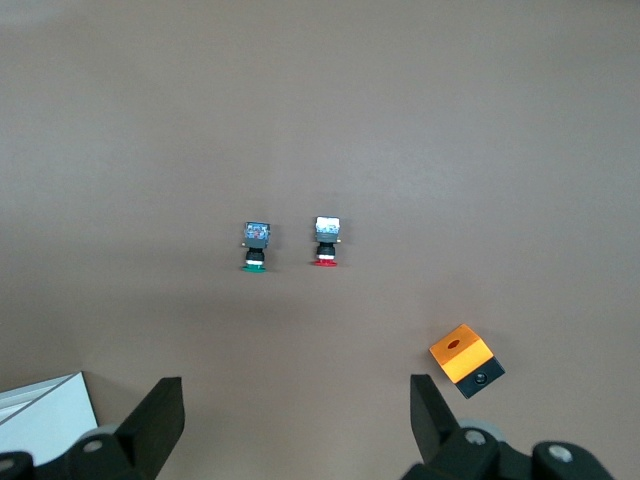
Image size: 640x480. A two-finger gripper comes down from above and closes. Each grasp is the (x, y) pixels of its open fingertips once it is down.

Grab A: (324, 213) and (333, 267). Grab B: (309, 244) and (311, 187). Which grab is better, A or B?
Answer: A

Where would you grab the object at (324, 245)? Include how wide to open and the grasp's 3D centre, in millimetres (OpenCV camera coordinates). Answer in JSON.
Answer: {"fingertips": [[310, 240], [344, 241]], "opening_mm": 53, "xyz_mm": [8, -1, 618]}

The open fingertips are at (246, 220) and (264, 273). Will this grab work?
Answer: Yes

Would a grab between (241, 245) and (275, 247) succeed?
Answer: Yes

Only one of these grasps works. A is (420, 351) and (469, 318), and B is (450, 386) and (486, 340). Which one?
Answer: B

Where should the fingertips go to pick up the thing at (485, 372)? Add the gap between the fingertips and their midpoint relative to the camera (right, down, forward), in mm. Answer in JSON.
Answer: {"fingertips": [[442, 378], [490, 344]], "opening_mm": 90, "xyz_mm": [222, 184, 591]}

